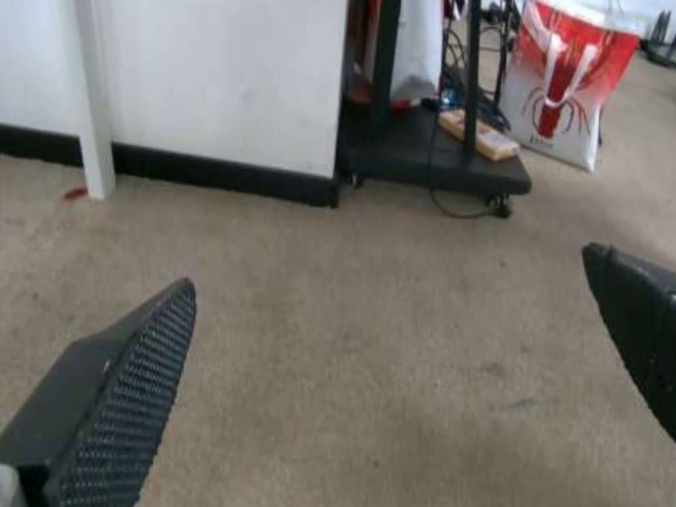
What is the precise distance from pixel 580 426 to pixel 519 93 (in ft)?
2.728

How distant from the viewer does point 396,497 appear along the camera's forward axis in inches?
19.87

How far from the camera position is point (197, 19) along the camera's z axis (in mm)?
797

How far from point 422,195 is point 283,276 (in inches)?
15.46

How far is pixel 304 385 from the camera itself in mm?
604

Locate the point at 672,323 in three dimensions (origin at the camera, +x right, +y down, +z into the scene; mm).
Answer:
(60, 9, 83)

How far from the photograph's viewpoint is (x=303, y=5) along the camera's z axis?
778 mm

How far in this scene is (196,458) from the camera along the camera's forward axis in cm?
51.0

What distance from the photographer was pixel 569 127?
121.2cm

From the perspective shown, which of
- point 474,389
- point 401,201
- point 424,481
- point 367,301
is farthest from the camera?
point 401,201

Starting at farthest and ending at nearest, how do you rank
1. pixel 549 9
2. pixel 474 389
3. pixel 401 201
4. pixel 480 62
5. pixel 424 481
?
pixel 480 62 → pixel 549 9 → pixel 401 201 → pixel 474 389 → pixel 424 481

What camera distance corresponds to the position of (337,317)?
702 mm

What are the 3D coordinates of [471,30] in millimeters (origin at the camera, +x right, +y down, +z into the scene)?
(266, -331, 913)

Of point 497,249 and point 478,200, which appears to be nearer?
point 497,249

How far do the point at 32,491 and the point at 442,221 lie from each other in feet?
3.000

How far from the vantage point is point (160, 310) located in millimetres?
103

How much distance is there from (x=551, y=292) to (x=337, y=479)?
1.647 ft

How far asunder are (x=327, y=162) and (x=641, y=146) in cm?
116.5

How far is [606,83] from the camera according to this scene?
114.6cm

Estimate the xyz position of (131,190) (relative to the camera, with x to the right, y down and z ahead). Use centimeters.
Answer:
(-38.3, -8.8, 87.9)

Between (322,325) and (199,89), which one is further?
(199,89)

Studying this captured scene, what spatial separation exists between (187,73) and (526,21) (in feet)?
2.906

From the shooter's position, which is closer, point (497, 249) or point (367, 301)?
point (367, 301)
